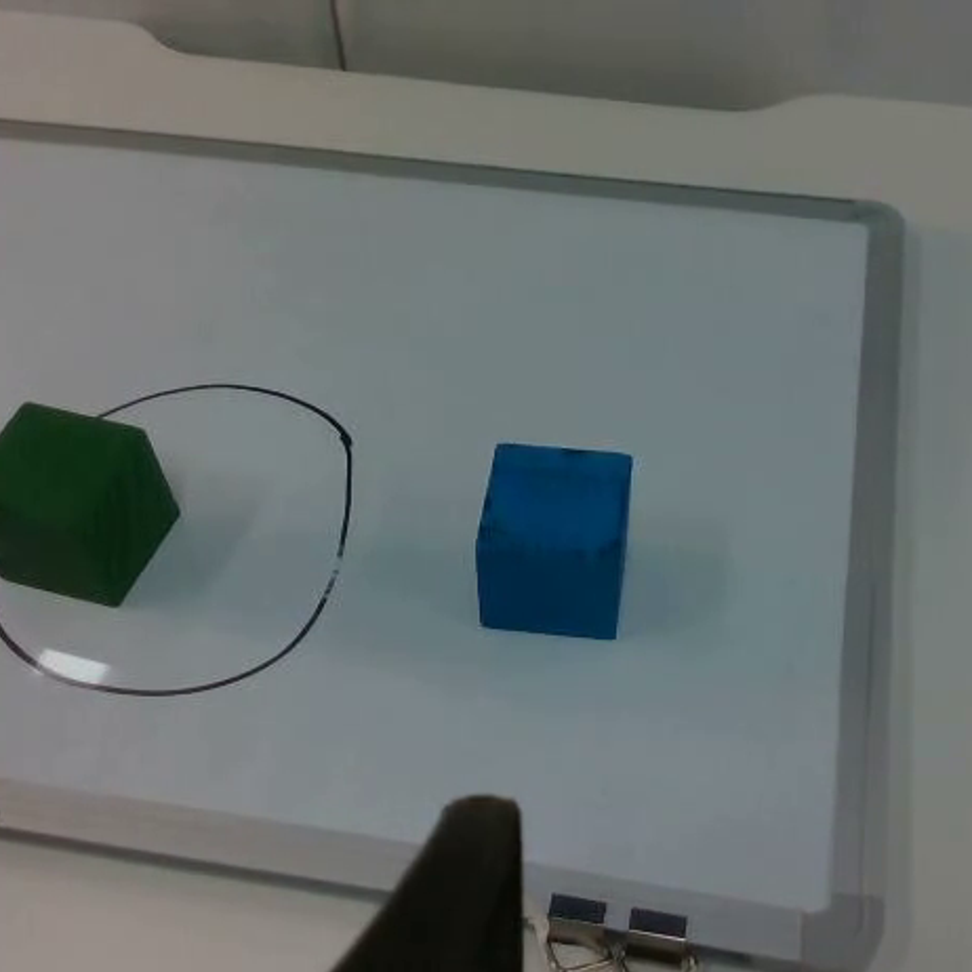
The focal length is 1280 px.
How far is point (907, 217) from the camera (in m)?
0.649
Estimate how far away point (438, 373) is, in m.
0.567
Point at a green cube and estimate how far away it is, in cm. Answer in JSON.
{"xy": [66, 503], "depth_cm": 44.9}
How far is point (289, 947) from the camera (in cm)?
40.1
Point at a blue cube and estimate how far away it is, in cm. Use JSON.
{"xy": [554, 539], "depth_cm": 43.5}
